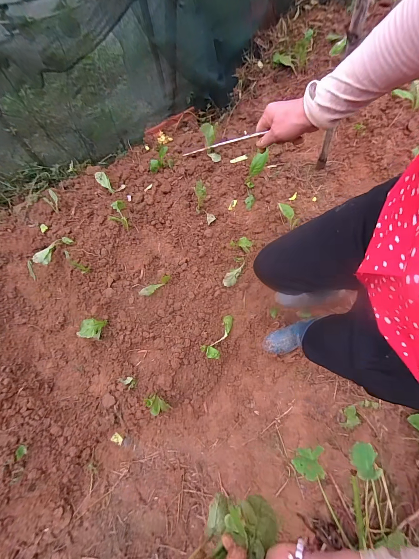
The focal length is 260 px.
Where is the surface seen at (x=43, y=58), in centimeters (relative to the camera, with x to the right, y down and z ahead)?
(-76.7, -101.9, 120.2)

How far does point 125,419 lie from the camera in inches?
39.78

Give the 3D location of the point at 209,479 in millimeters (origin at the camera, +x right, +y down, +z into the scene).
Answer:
(1, 700, 915)

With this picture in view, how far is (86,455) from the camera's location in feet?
3.154

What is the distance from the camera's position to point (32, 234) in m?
1.304

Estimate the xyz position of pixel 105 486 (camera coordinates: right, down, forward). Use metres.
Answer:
(-0.372, 0.739, 0.931)

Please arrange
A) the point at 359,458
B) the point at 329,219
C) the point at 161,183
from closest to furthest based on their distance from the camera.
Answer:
the point at 329,219
the point at 359,458
the point at 161,183

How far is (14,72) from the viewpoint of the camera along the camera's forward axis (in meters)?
1.222

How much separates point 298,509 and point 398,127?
5.273 ft

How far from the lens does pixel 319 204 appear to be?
4.241 feet

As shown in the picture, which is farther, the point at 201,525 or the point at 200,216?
the point at 200,216

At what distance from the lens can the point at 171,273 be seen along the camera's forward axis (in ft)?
3.649

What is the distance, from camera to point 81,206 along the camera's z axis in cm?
127.7

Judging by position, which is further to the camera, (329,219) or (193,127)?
(193,127)

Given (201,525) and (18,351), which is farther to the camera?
(18,351)

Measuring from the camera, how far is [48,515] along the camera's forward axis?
89.8 centimetres

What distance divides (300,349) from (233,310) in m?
0.299

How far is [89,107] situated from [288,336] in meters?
1.645

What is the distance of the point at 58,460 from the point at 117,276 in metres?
0.693

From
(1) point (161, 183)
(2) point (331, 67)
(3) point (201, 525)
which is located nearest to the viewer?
(3) point (201, 525)

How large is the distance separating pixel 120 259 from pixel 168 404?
2.077 feet

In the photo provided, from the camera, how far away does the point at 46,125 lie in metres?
1.453

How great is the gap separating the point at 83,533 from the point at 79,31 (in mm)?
2008
